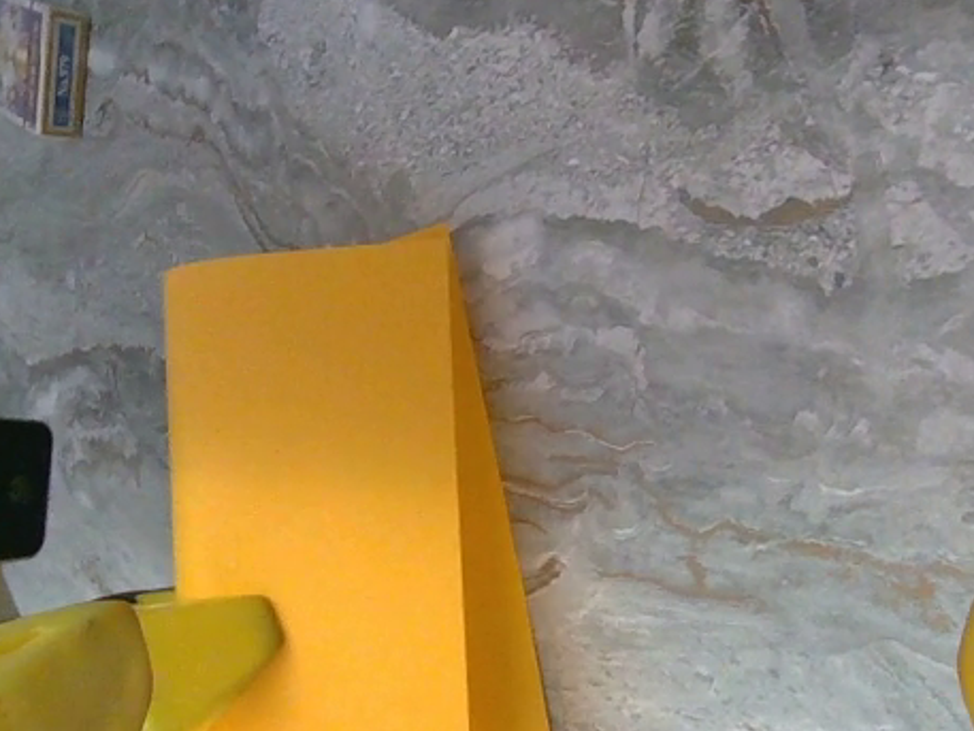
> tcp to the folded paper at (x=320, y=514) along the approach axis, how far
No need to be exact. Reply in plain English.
The forward offset of the folded paper at (x=320, y=514) from the gripper's fingertips along the gripper's axis is 11 cm.
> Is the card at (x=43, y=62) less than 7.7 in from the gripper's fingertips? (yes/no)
no
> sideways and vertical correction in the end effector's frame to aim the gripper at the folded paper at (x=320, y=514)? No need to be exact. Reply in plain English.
To center the folded paper at (x=320, y=514) on the tool axis, the gripper moves 6 cm left and 7 cm down.
